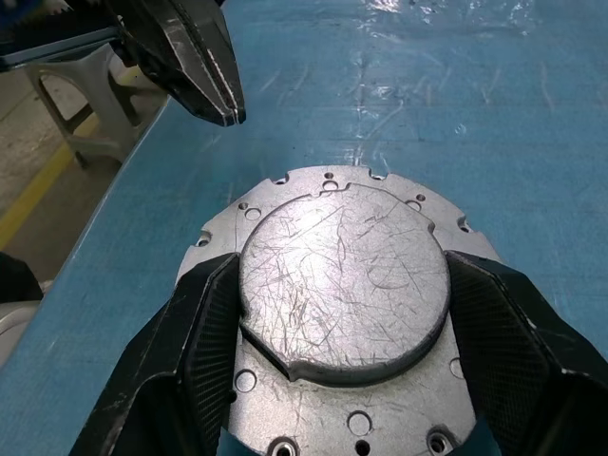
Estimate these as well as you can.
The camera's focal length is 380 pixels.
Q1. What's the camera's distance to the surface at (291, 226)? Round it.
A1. 10 centimeters

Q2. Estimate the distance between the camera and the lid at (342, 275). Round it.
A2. 9 centimeters

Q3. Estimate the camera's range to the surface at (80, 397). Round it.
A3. 13 centimeters

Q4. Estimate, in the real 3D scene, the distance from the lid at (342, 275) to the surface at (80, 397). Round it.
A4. 11 centimeters

